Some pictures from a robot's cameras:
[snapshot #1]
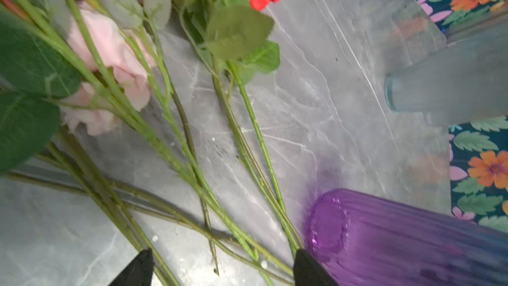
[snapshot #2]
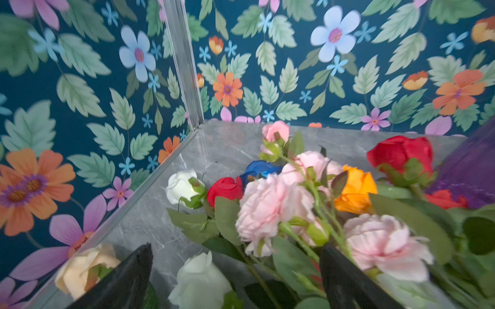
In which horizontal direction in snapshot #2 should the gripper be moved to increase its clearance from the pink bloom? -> Left
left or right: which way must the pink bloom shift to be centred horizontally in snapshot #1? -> Right
